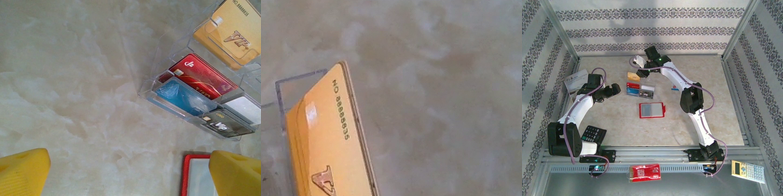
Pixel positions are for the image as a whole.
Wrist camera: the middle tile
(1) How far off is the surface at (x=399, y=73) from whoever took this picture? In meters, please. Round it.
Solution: Somewhere near 0.27 m.
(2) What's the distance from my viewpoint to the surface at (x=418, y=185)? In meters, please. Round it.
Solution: It's roughly 0.24 m from the lens.
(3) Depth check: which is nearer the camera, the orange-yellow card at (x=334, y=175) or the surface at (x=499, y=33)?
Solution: The orange-yellow card at (x=334, y=175) is closest.
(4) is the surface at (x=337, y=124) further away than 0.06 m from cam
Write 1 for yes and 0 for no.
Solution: 1
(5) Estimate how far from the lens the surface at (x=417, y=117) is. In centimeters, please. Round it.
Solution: About 25 cm from the camera.
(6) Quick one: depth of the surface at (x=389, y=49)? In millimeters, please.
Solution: Close to 274 mm.
